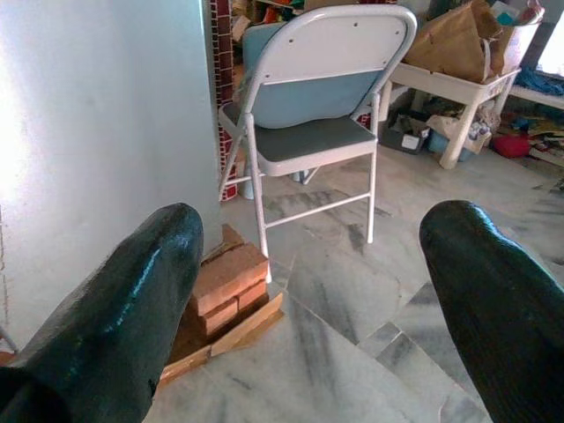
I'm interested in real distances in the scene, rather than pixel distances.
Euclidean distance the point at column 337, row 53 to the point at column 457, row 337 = 31.9 inches
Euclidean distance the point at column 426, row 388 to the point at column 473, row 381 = 35.1 inches
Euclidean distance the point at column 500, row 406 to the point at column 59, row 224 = 23.7 inches
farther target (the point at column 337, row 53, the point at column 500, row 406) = The point at column 337, row 53
